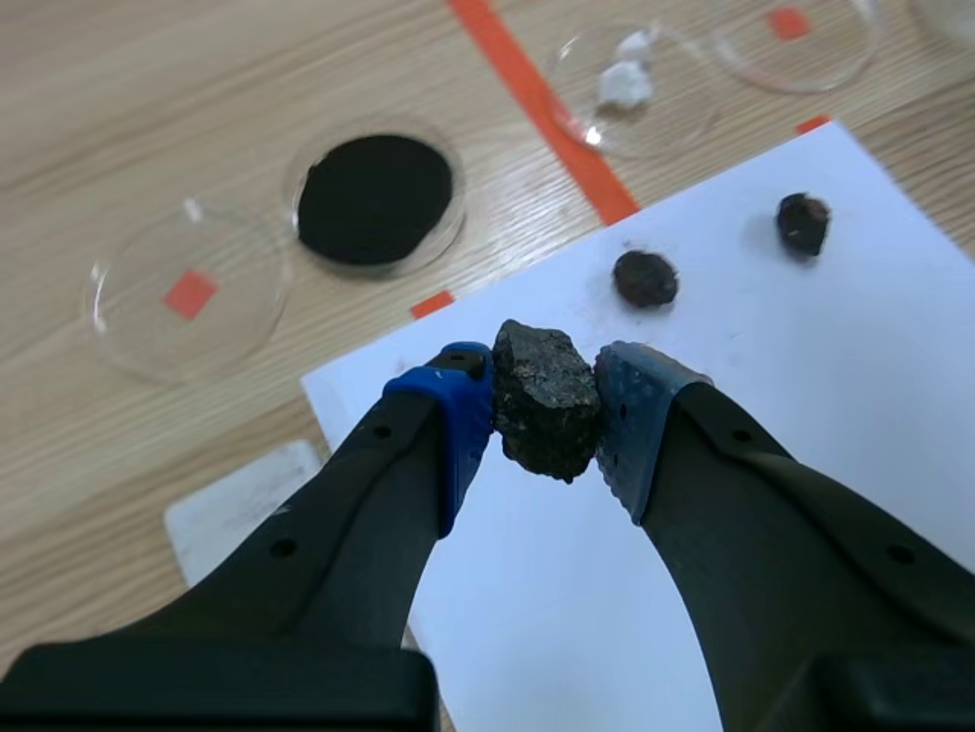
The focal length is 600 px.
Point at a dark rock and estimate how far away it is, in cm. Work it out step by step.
Position in the image: (544, 394)
Edge pixels: (545, 330), (549, 475)
Apparent size = sqrt((549 - 545)^2 + (475 - 330)^2) = 145 px
True size ≈ 3.5 cm
Depth = focal length * true size / apparent size = 600 * 3.5 / 145 = 14.5 cm
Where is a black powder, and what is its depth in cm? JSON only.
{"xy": [377, 200], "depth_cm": 29.7}
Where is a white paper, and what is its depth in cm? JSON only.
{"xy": [853, 305], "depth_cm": 27.0}
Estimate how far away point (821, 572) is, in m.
0.077
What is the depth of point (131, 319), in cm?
28.2
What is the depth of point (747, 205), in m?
0.291
